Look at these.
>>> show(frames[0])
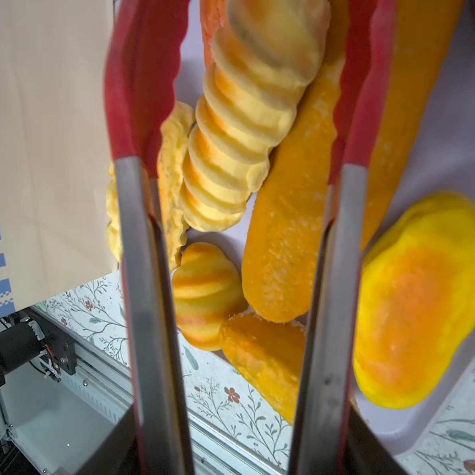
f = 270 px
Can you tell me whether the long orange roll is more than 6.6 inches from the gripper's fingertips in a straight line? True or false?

False

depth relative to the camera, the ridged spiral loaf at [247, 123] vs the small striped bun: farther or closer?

Closer

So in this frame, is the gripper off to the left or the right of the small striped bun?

Right

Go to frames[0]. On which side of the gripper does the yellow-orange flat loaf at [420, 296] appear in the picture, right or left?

Right

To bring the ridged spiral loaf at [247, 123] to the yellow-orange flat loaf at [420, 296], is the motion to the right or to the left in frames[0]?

Right

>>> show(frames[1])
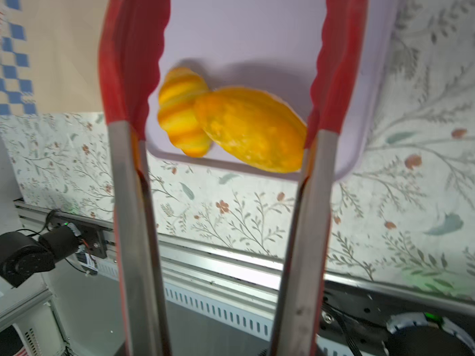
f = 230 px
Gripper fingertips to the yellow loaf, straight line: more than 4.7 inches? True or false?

True

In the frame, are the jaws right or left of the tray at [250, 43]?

Left

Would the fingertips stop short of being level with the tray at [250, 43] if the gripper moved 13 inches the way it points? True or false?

False

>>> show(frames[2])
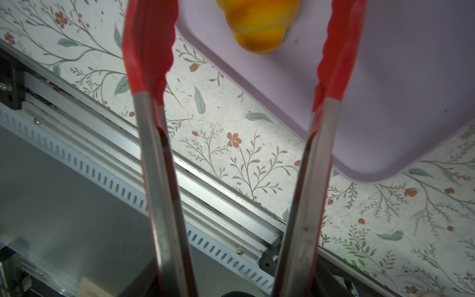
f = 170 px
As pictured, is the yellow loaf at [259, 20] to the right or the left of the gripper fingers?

Right

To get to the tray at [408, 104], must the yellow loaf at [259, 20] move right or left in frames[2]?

Right

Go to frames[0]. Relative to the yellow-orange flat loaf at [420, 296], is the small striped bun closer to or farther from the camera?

Farther

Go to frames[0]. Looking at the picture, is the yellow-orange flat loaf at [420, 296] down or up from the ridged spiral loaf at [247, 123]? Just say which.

Down

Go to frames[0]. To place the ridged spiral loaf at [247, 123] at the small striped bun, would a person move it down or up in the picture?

Down

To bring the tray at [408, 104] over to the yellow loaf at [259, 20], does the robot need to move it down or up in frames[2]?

Up

